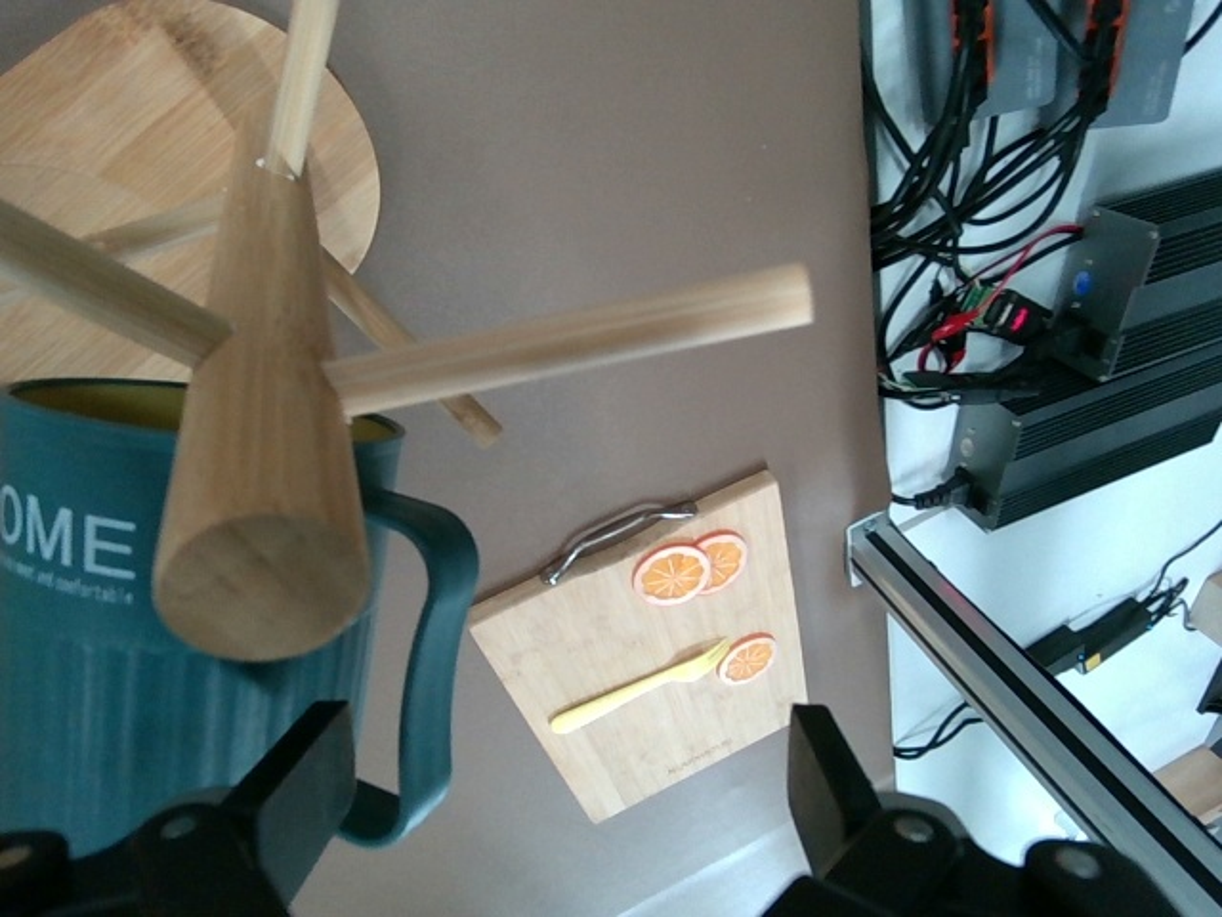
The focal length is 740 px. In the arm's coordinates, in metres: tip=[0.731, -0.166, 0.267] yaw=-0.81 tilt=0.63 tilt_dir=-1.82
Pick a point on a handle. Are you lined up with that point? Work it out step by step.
Handle: pixel (379, 820)
Where the gripper would land, going straight down: (394, 303)
Offset right in the image ≈ -0.043 m
Offset up in the image ≈ -0.012 m
Image right, in the arm's axes = (cos(yaw), sin(yaw)) = (cos(-0.81), sin(-0.81)) = (0.689, -0.724)
Image up, in the arm's axes = (-sin(yaw), cos(yaw)) = (0.724, 0.689)
Move = offset right × image right + offset up × image up = -0.043 × (0.689, -0.724) + (-0.012) × (0.724, 0.689) = (-0.038, 0.023) m
New position = tip + move = (0.731, -0.166) + (-0.038, 0.023) = (0.693, -0.143) m
Length of the move = √((-0.038)² + 0.023²) = 0.044 m
Lined up (within 0.02 m)? 0.044 ≥ 0.02, so no
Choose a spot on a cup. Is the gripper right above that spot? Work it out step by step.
Cup: pixel (125, 721)
Where the gripper would land, going straight down: (394, 303)
Offset right in the image ≈ -0.080 m
Offset up in the image ≈ 0.029 m, after correcting for the viewing angle (in raw pixels, the point is below the landing spot)
Image right, in the arm's axes = (cos(yaw), sin(yaw)) = (cos(-0.81), sin(-0.81)) = (0.689, -0.724)
Image up, in the arm's axes = (-sin(yaw), cos(yaw)) = (0.724, 0.689)
Move = offset right × image right + offset up × image up = -0.080 × (0.689, -0.724) + 0.029 × (0.724, 0.689) = (-0.034, 0.078) m
New position = tip + move = (0.731, -0.166) + (-0.034, 0.078) = (0.697, -0.088) m
Length of the move = √((-0.034)² + 0.078²) = 0.085 m
Lined up (within 0.02 m)? 0.085 ≥ 0.02, so no
